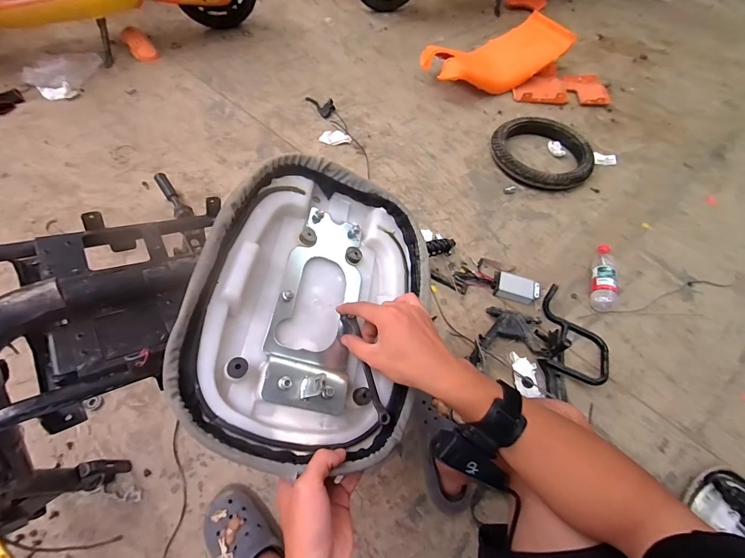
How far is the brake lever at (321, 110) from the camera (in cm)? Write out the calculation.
Opposite edges: (306, 96), (328, 119)
Physical size parallel to the image plane ≈ 12.6 cm
Apparent size = √((328 − 306)² + (119 − 96)²) = 32 px
Focal length ≈ 350 px
Distance = focal length × physical size ÷ apparent size = 350 × 12.6 ÷ 32 = 137.8 cm
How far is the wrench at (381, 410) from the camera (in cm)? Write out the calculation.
Opposite edges: (346, 315), (383, 425)
Physical size parallel to the image plane ≈ 13.7 cm
Apparent size = √((383 − 346)² + (425 − 315)²) = 116 px
Distance = focal length × physical size ÷ apparent size = 350 × 13.7 ÷ 116 = 41.3 cm
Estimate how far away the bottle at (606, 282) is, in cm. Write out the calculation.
Opposite edges: (606, 244), (602, 311)
Physical size parallel to the image plane ≈ 20.0 cm
Apparent size = √((606 − 602)² + (311 − 244)²) = 67 px
Distance = focal length × physical size ÷ apparent size = 350 × 20.0 ÷ 67 = 104.5 cm
